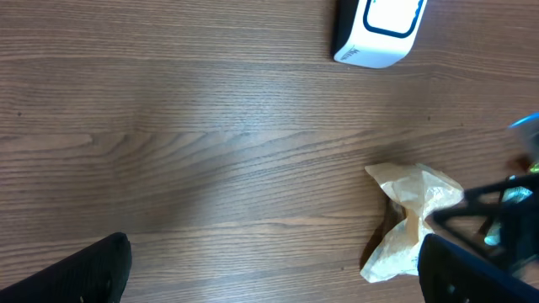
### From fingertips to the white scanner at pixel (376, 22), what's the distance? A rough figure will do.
Roughly 0.32 metres

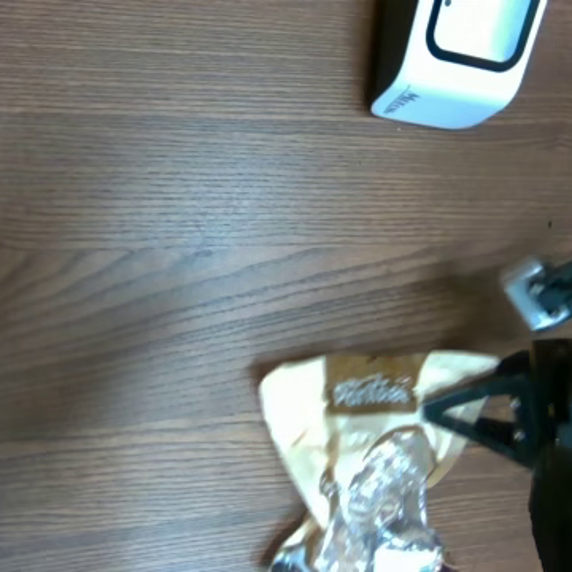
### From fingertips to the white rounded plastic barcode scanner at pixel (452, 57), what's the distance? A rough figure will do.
Roughly 0.32 metres

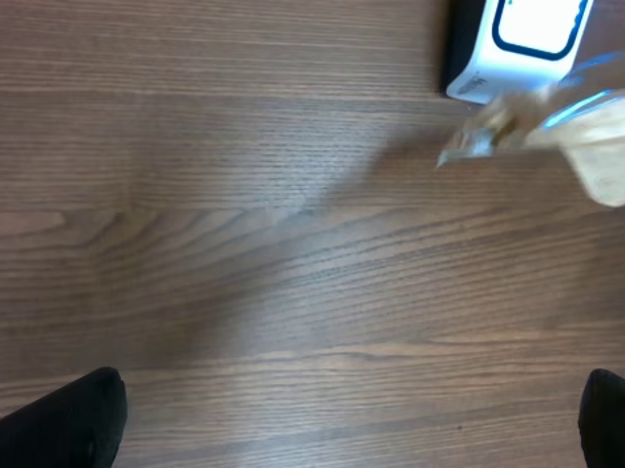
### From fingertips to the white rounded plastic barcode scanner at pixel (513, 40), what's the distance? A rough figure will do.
Roughly 0.32 metres

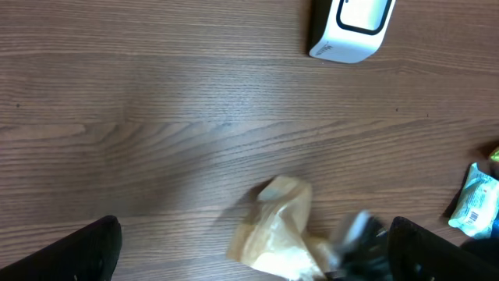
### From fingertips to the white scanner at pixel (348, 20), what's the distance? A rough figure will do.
Roughly 0.32 metres

